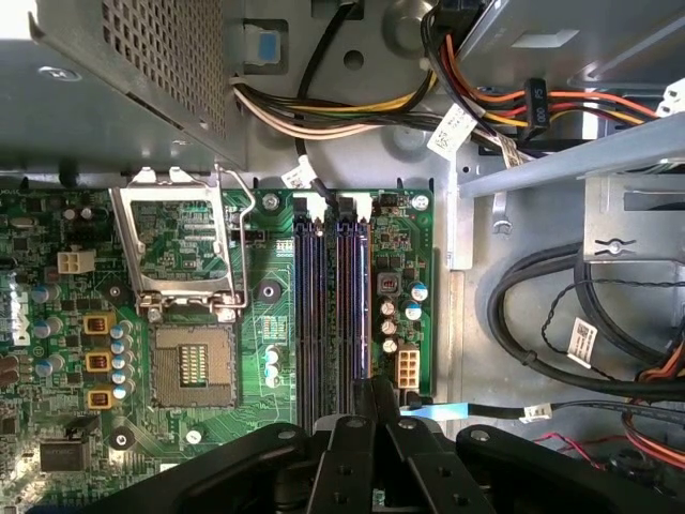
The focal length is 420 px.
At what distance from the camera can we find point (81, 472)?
212mm

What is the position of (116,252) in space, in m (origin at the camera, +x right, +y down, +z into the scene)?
(-0.110, -0.005, 0.204)

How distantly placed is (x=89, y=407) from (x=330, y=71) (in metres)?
0.20

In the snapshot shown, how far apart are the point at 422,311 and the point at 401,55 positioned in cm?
12.9

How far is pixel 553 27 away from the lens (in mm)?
138

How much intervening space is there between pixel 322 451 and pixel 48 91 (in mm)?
102

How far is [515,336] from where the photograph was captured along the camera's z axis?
0.23m

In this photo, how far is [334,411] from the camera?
0.21 meters

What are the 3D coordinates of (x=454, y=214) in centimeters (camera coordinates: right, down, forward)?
(5.6, -2.4, 21.3)

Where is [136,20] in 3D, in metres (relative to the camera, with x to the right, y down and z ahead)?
(-0.045, -0.052, 0.091)

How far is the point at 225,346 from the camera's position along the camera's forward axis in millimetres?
206

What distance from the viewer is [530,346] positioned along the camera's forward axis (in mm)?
229

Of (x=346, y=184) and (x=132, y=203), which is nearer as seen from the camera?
(x=132, y=203)

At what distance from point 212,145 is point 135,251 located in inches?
2.74

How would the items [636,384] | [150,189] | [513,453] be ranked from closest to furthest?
[513,453], [150,189], [636,384]

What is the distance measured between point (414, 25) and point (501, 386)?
194mm

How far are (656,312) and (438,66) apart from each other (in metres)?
0.18

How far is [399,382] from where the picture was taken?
0.20 metres

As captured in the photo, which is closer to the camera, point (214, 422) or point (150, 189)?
point (150, 189)

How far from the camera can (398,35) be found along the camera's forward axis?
0.21 m

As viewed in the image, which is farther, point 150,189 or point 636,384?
point 636,384

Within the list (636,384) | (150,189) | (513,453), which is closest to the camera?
(513,453)

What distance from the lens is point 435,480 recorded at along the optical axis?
0.281 ft
